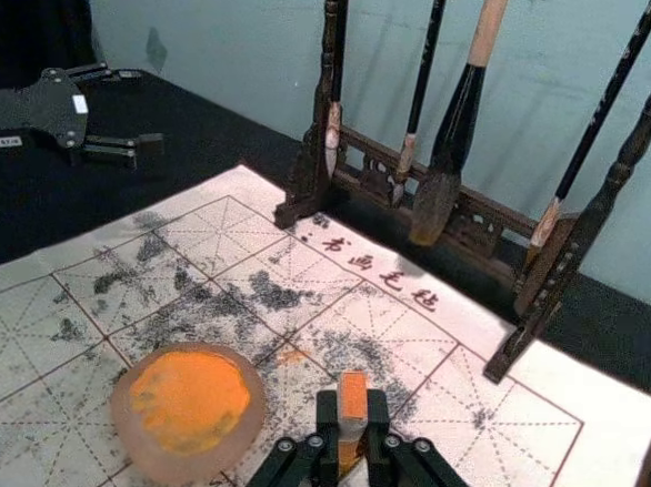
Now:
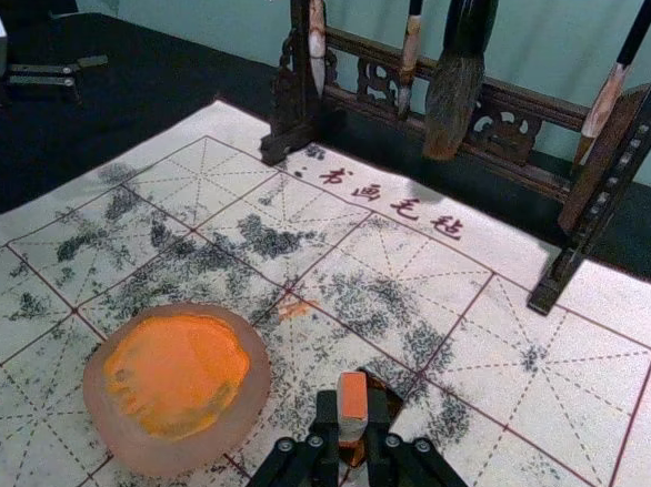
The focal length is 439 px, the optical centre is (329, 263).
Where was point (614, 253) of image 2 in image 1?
[561, 336]
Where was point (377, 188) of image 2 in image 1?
[370, 258]
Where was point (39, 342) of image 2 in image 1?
[74, 361]
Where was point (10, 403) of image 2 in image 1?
[47, 410]
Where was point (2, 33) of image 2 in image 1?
[85, 110]
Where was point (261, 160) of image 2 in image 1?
[274, 223]
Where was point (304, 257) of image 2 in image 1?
[303, 313]
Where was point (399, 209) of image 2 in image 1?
[386, 279]
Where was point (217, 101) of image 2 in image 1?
[240, 165]
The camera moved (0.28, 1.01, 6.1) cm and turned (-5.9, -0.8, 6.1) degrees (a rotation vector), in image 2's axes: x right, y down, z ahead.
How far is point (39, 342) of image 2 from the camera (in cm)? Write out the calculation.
Match in image 1: (74, 361)
Lens distortion: small
With the camera's turn undone = (74, 361) rotated by (5.9, 0.8, -6.1) degrees = (96, 339)
Disparity in x = 96 - 39 = 57 px
Pixels from centre = 96 - 329 = -233 px
Depth = (focal length · move right - pixels from centre · move ahead) / disparity = (439 · 0.28 - (-233) · 6.1) / 57 = (122.92 - (-1421.3)) / 57 = 1544.22 / 57 = 27.1 cm
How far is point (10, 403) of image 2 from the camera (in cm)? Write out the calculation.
Match in image 1: (47, 410)
Lens distortion: small
With the camera's turn undone = (47, 410) rotated by (5.9, 0.8, -6.1) degrees = (78, 388)
Disparity in x = 78 - 10 = 68 px
Pixels from centre = 78 - 329 = -251 px
Depth = (focal length · move right - pixels from centre · move ahead) / disparity = (439 · 0.28 - (-251) · 6.1) / 68 = (122.92 - (-1531.1)) / 68 = 1654.02 / 68 = 24.3 cm
